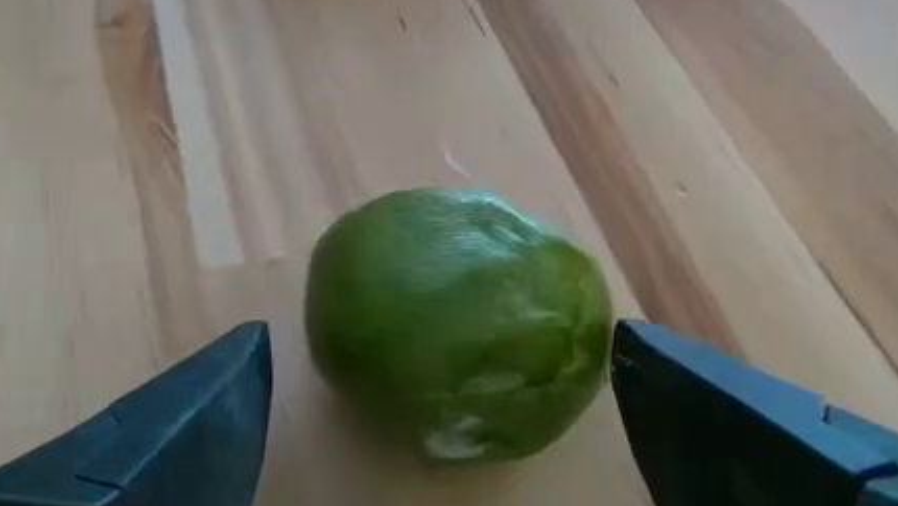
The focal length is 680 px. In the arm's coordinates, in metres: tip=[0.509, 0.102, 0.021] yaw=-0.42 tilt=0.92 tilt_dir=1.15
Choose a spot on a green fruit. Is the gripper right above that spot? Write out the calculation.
Green fruit: pixel (458, 325)
Going straight down, the gripper lands at: (455, 351)
Offset right in the image ≈ -0.001 m
Offset up in the image ≈ 0.000 m
Image right, in the arm's axes = (cos(yaw), sin(yaw)) = (cos(-0.42), sin(-0.42)) = (0.913, -0.408)
Image up, in the arm's axes = (-sin(yaw), cos(yaw)) = (0.408, 0.913)
Move = offset right · image right + offset up · image up = -0.001 · (0.913, -0.408) + 0.000 · (0.408, 0.913) = (-0.001, 0.000) m
Target = tip + move = (0.509, 0.102) + (-0.001, 0.000) = (0.508, 0.102) m
Distance to move = √((-0.001)² + 0.000²) = 0.001 m
Lined up (within 0.02 m)? 0.001 < 0.02, so yes
